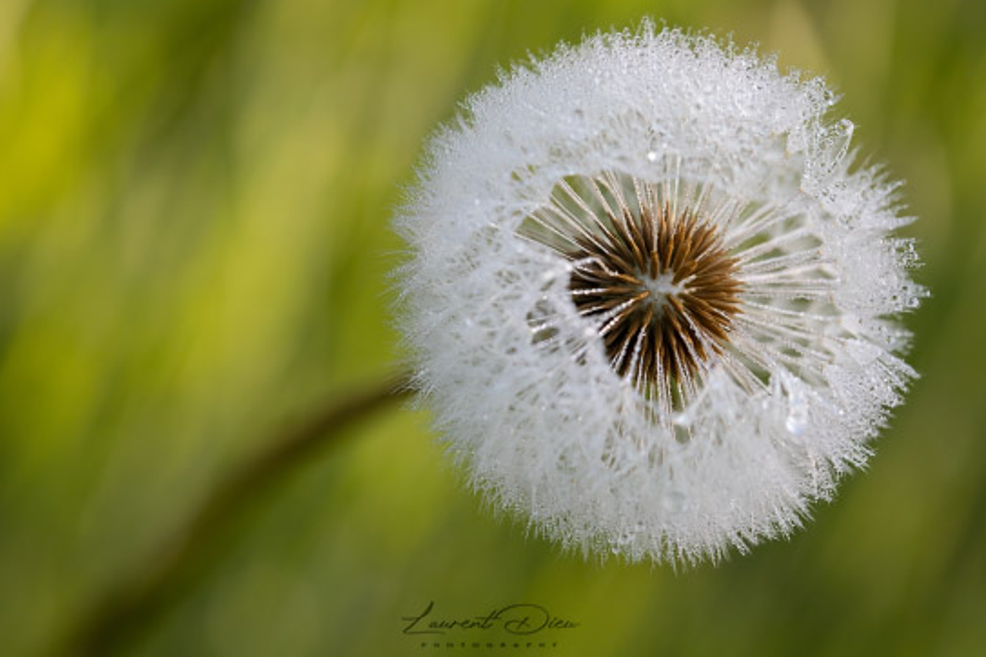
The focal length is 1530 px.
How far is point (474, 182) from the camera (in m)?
0.125
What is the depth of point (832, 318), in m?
0.129
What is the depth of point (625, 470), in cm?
11.9
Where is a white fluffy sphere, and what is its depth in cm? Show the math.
Location: (656, 296)
Edge pixels: (562, 46), (747, 547)
Apparent size = sqrt((747 - 562)^2 + (547 - 46)^2) = 534 px
True size: about 4.4 cm
Distance from the camera = focal length * true size / apparent size = 1530 * 4.4 / 534 = 12.6 cm
